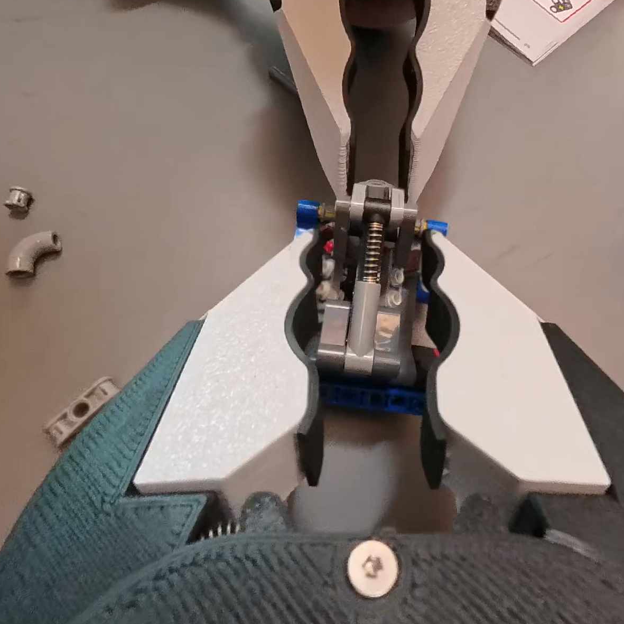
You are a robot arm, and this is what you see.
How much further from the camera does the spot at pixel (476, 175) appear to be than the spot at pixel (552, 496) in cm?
The spot at pixel (476, 175) is 13 cm farther back.
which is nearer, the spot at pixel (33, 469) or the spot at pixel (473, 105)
The nearer one is the spot at pixel (33, 469).
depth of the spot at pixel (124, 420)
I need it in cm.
Roughly 8 cm from the viewpoint.
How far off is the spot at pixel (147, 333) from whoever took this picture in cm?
Roughly 17 cm.
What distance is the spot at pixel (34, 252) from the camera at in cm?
I'd say 17 cm.
